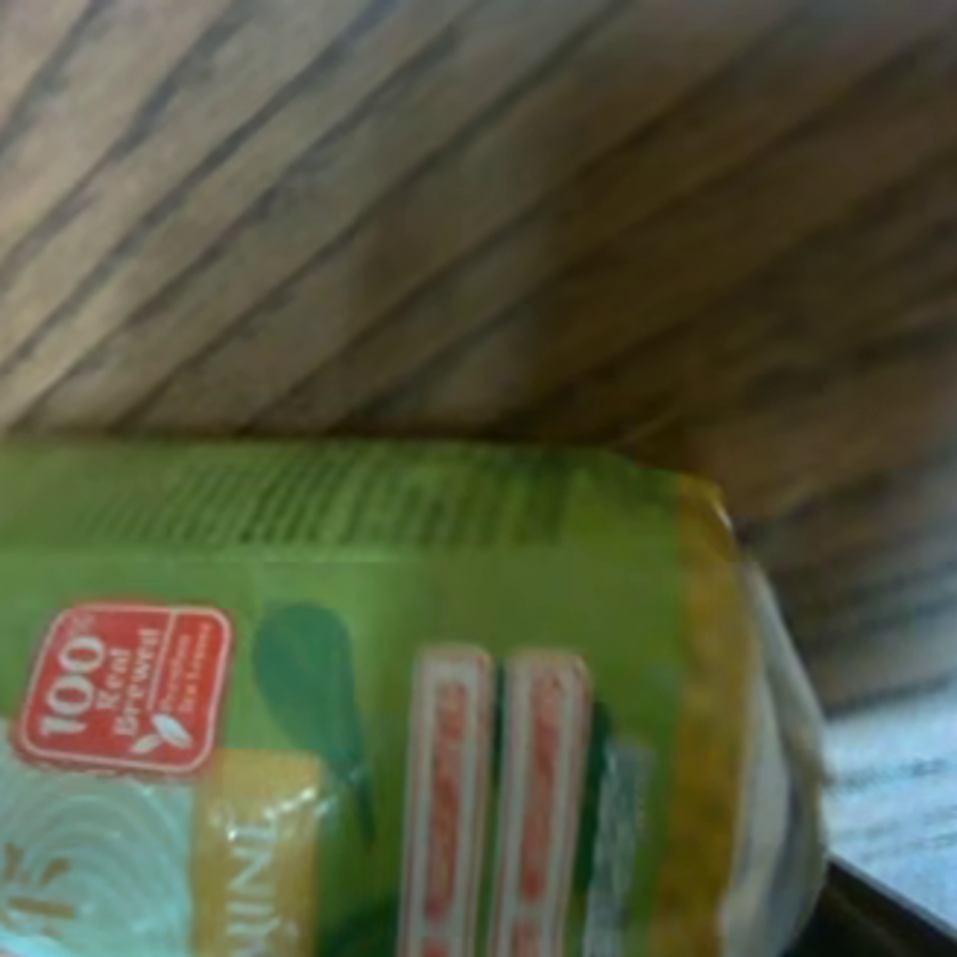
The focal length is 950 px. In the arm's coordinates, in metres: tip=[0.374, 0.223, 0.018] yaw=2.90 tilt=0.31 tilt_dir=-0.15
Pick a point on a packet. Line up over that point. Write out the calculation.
Packet: pixel (305, 730)
Where the gripper would land: (411, 712)
Error right in the picture ≈ 0.003 m
Error up in the picture ≈ 0.031 m
Picture right, in the arm's axes = (cos(yaw), sin(yaw)) = (cos(2.90), sin(2.90)) = (-0.971, 0.239)
Picture up, in the arm's axes = (-sin(yaw), cos(yaw)) = (-0.239, -0.971)
Move = error right * picture right + error up * picture up = 0.003 * (-0.971, 0.239) + 0.031 * (-0.239, -0.971) = (-0.010, -0.029) m
New position = tip + move = (0.374, 0.223) + (-0.010, -0.029) = (0.364, 0.194) m
Distance to move = sqrt((-0.010)^2 + (-0.029)^2) = 0.031 m
Lined up already (within 0.02 m)? 0.031 >= 0.02, so no
